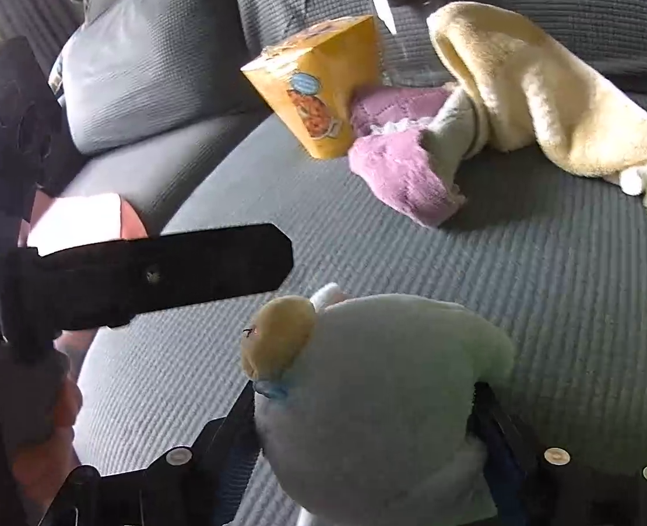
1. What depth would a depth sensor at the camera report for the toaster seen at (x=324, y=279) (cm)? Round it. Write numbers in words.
No toaster visible
2. Relative to the camera, is pixel (x=611, y=57) farther off than the pale-blue plush toy seen at (x=377, y=418)?
Yes
